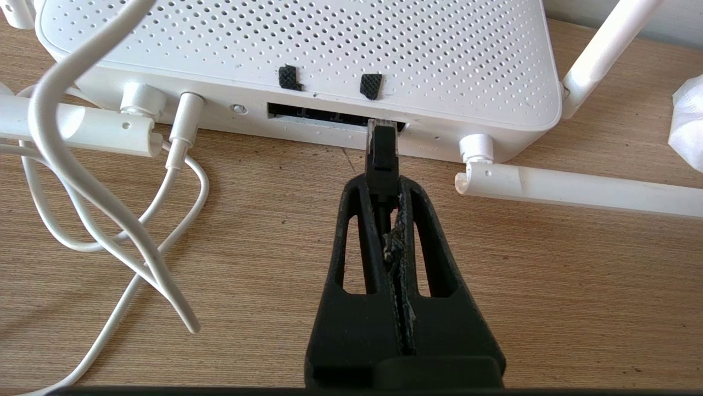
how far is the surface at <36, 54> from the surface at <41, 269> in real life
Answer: 10.2 cm.
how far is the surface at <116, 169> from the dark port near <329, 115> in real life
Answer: 9.5 cm.
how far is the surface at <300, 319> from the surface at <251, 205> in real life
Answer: 5.4 cm.
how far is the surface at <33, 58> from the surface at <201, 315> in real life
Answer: 14.3 cm.
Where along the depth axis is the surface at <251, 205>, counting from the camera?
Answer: 15.9 cm.
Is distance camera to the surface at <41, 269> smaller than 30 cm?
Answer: Yes.
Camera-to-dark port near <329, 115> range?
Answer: 15.8 cm.
